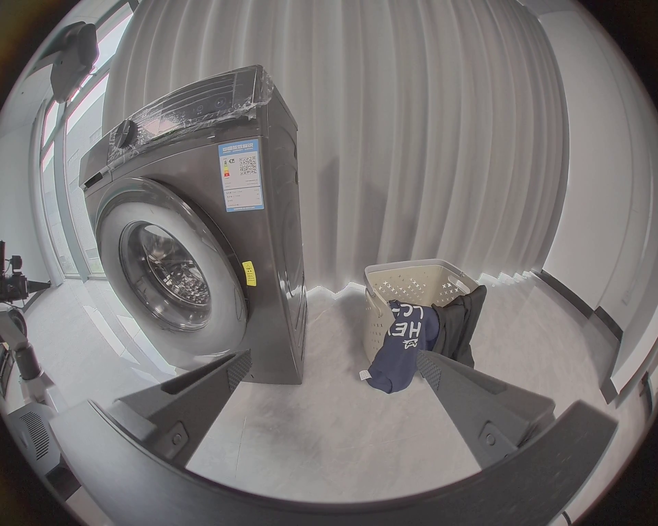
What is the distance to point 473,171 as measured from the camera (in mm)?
750

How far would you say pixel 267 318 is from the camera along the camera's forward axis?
0.381 meters

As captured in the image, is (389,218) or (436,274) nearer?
(436,274)

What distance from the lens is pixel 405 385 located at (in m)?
0.433

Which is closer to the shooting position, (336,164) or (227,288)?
(227,288)

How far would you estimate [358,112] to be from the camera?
64.9cm

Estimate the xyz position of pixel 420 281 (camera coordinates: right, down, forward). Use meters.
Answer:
(0.379, 0.078, 0.695)

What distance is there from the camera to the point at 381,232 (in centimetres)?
87.2

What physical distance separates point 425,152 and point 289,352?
0.966 meters

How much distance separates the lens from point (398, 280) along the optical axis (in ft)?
2.196

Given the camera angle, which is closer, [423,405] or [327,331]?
[423,405]

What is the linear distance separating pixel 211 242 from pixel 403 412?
2.341ft

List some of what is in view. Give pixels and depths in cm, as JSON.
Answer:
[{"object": "beige laundry basket", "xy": [411, 280], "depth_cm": 68.5}, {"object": "black garment", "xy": [460, 326], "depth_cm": 45.0}, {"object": "white curtain", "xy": [424, 137], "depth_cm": 65.9}, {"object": "navy shirt", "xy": [405, 345], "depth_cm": 39.2}]

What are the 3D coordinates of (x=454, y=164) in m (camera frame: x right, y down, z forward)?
(0.637, -0.505, 0.723)

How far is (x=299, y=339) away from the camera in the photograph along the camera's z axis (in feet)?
1.816

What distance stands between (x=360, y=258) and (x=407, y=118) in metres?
0.771

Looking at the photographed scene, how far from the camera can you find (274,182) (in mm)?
291

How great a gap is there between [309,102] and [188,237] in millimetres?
769
